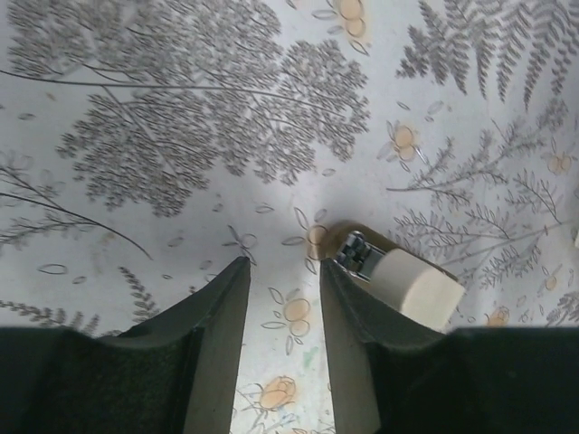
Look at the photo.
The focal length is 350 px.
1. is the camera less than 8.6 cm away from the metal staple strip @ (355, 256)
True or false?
False
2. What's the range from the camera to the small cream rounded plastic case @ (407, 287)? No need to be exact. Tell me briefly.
Roughly 12 cm.
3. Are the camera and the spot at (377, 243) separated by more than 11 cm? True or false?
True
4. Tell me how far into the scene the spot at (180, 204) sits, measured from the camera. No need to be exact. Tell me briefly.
14 cm.
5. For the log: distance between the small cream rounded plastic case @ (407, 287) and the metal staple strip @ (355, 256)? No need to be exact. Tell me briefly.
Best guess: 3 cm.
